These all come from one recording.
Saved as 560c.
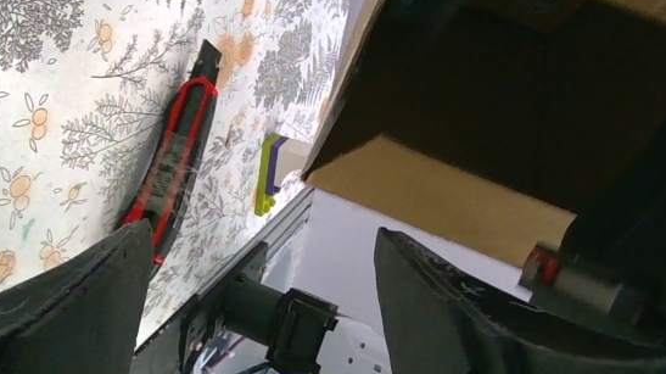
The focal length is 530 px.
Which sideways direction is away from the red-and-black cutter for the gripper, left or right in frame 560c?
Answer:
right
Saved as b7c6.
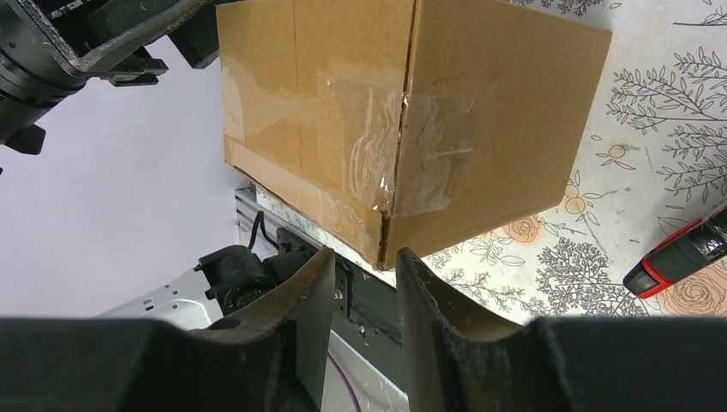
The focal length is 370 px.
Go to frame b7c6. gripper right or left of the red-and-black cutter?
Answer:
left
